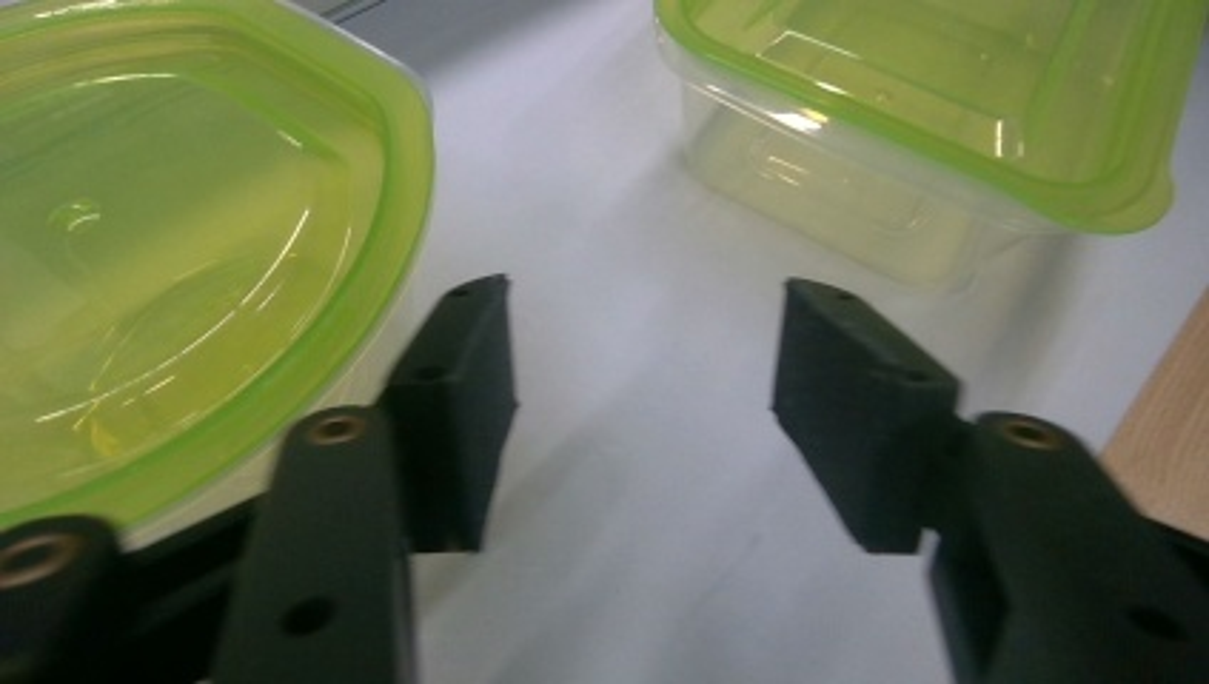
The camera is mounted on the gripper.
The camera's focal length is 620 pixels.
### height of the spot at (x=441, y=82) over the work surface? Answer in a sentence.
Its height is 0.0 in.

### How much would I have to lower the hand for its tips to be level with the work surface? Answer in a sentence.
The tips are 1.5 in up.

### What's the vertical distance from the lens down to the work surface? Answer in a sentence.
It's 5.4 in up.

